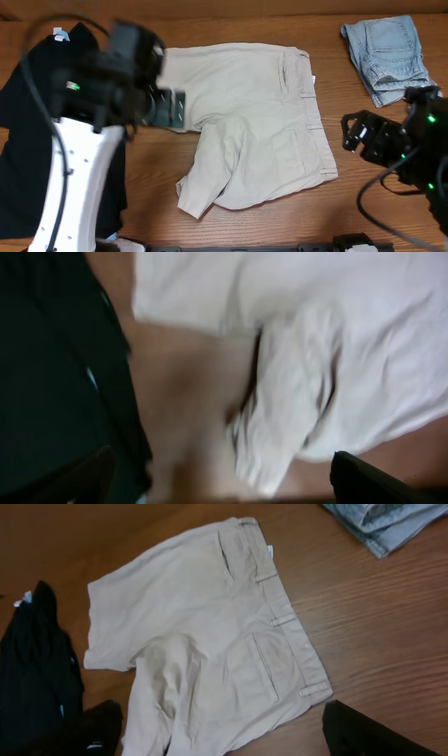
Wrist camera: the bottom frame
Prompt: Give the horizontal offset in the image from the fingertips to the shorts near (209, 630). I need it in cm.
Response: left by 3.1 centimeters

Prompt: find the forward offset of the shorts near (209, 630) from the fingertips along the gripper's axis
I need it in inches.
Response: 15.6 inches

